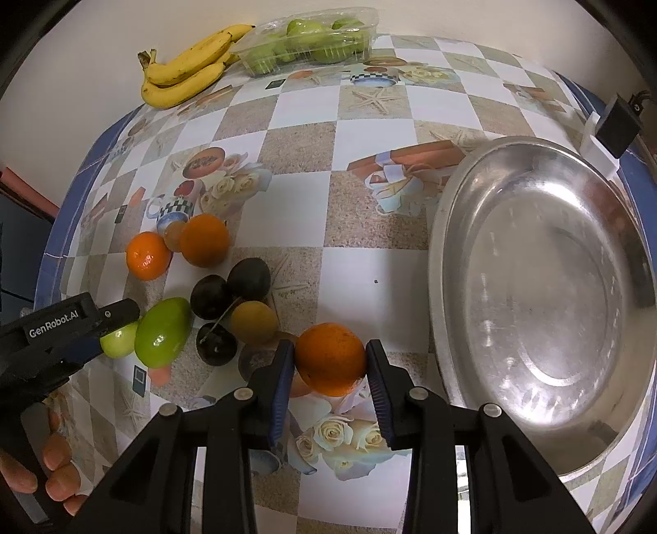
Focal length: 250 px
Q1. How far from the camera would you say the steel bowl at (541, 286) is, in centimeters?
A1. 12.1 centimeters.

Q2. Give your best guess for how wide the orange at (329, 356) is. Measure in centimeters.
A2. I'd put it at 3.3 centimeters.

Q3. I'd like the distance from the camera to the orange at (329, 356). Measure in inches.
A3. The camera is 4.1 inches from the orange at (329, 356).

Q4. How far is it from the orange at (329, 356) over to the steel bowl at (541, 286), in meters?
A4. Best guess: 0.144 meters.

